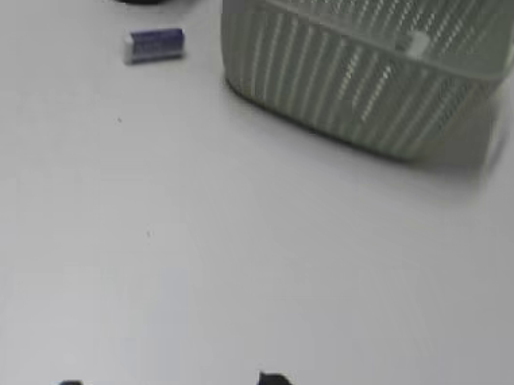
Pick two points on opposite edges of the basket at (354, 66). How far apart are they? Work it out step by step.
Physical span ≈ 19.4 cm
Edges: (225, 81), (505, 81)
Apparent span = 505 - 225 = 280 px
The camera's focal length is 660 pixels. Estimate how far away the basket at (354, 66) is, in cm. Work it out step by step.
Distance = focal length · physical span / apparent span = 660 · 19.4 / 280 = 45.7 cm
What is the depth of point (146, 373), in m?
0.38
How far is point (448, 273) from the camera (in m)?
0.45
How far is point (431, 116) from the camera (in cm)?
45.5
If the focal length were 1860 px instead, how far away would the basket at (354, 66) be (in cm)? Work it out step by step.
Distance = focal length · physical span / apparent span = 1860 · 19.4 / 280 = 128.9 cm
